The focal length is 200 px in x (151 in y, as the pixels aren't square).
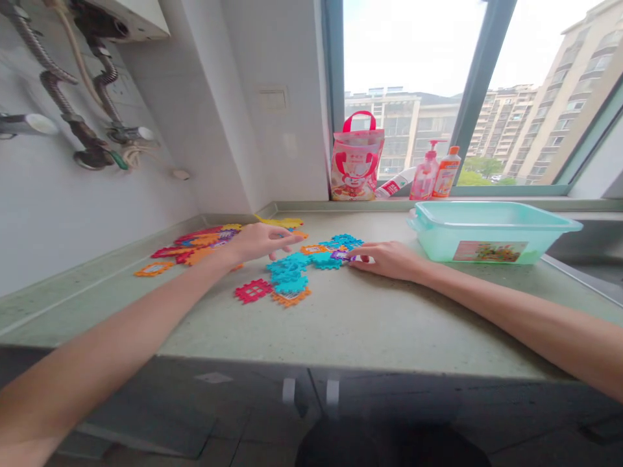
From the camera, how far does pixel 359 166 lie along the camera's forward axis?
58.3 centimetres

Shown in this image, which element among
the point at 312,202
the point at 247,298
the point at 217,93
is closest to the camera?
the point at 247,298

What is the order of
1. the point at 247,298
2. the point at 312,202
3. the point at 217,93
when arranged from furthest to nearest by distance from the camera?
the point at 312,202 → the point at 217,93 → the point at 247,298

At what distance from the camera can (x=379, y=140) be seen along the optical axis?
0.605m

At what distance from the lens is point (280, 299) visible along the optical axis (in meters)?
0.333

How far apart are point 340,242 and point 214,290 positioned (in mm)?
285

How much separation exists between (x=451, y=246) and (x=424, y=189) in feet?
1.353

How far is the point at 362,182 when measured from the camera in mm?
640

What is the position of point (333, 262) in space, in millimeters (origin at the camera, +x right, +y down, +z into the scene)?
(47, 79, 409)

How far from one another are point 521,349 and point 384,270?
20.1 cm

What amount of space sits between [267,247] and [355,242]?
22.8 centimetres

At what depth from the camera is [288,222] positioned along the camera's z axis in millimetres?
631

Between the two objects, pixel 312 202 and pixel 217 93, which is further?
pixel 312 202

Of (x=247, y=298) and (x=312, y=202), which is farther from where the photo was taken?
(x=312, y=202)

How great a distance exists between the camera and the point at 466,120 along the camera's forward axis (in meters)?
0.584

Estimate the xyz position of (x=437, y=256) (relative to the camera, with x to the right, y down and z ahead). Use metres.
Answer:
(0.255, 0.062, 0.377)

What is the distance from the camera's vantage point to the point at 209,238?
1.761ft

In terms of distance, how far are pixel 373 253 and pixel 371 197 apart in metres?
0.439

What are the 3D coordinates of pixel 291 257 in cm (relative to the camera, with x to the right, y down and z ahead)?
(-4.0, 6.6, 43.6)

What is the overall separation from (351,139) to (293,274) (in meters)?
0.583

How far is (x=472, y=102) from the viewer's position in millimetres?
558

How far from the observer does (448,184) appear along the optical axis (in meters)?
0.640
